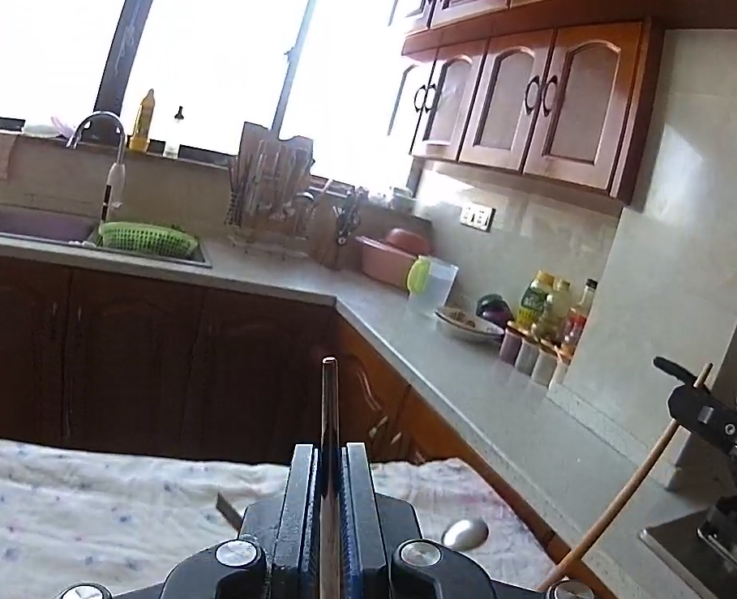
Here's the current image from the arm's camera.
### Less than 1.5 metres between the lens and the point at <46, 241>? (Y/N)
Y

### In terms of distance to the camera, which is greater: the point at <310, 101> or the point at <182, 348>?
The point at <310, 101>

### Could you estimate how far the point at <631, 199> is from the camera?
0.94 metres

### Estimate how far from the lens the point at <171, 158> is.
1.60 metres

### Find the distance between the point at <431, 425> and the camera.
0.91 metres

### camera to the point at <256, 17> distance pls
1.74 metres

